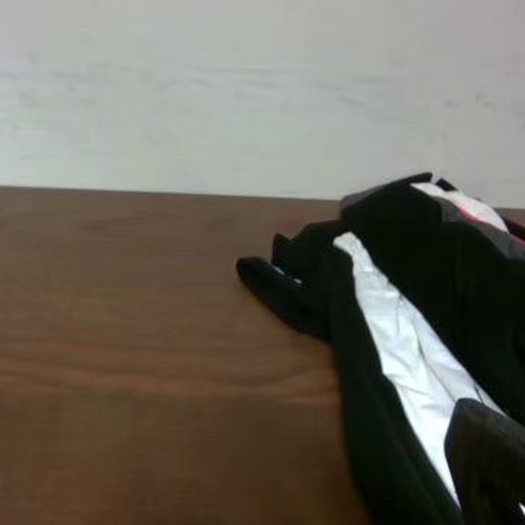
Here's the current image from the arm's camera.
The clothes seen at column 481, row 321 appears at a camera distance of 35.7 cm.
With the gripper as reference, the clothes seen at column 481, row 321 sits to the right.
